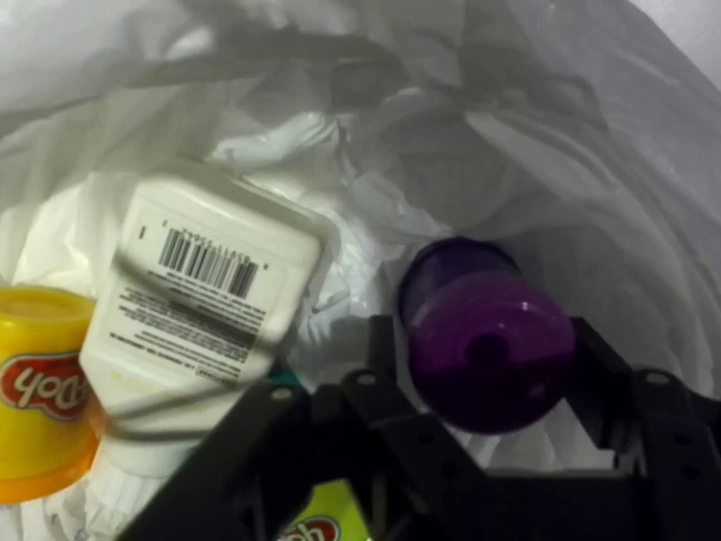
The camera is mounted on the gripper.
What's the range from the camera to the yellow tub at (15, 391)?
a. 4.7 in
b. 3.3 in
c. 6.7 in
c

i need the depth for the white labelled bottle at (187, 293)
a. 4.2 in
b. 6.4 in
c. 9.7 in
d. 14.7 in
b

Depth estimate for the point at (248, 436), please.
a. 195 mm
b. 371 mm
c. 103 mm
c

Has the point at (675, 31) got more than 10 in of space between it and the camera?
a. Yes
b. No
b

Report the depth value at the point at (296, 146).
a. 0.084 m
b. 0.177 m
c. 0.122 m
b

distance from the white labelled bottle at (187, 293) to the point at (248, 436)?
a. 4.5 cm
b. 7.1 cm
b

